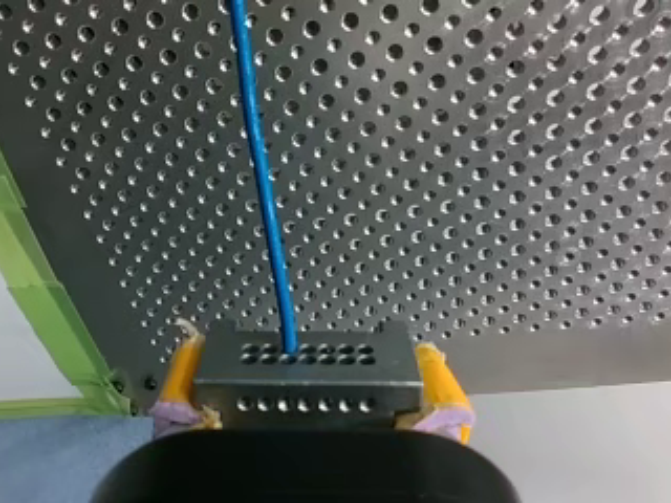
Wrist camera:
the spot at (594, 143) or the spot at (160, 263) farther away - The spot at (160, 263).
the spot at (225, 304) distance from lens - 44.2cm.
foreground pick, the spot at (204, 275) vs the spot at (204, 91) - The spot at (204, 91).
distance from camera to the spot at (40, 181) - 38.5cm.
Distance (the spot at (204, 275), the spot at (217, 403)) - 33.2cm.
